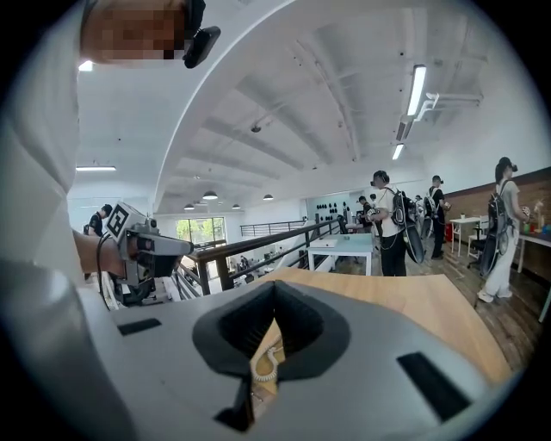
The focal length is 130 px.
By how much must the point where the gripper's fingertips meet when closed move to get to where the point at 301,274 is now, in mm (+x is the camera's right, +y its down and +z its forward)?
(205, 361, 799)

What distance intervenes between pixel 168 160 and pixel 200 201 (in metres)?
5.443

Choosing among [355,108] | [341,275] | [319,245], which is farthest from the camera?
[355,108]

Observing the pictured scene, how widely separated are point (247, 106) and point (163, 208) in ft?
20.408

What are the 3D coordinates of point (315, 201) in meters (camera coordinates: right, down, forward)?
(1.991, -0.845, 6.191)

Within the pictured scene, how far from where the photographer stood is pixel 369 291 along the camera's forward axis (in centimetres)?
52.7

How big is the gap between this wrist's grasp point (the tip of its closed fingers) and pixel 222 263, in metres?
0.867

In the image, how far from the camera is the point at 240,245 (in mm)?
970

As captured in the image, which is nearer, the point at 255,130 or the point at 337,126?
the point at 255,130

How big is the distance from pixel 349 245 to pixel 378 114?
3.355 meters

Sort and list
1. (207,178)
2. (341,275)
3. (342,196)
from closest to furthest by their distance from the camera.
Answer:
(341,275) < (207,178) < (342,196)

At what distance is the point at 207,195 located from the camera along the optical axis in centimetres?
402.5

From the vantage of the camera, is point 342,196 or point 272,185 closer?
point 342,196

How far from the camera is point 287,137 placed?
3756mm

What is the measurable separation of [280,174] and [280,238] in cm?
593.9

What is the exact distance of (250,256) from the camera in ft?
26.031

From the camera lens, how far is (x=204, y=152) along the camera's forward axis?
387.0 cm

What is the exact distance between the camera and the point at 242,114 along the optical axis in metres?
2.559

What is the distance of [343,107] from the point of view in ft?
6.813

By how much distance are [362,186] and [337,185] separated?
1083 mm

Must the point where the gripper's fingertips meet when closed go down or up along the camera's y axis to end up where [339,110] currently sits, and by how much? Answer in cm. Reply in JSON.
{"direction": "up", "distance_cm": 235.4}

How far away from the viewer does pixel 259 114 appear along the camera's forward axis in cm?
261.4

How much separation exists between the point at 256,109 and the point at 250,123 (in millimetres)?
511

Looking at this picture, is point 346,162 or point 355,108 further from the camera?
point 346,162

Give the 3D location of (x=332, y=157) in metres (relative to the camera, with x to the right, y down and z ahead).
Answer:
(2.469, -2.616, 4.995)

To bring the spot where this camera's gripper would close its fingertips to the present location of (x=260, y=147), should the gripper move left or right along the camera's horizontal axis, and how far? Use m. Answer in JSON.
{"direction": "left", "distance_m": 0.486}

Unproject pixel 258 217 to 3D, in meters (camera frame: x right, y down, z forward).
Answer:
(-0.844, -0.043, 6.686)
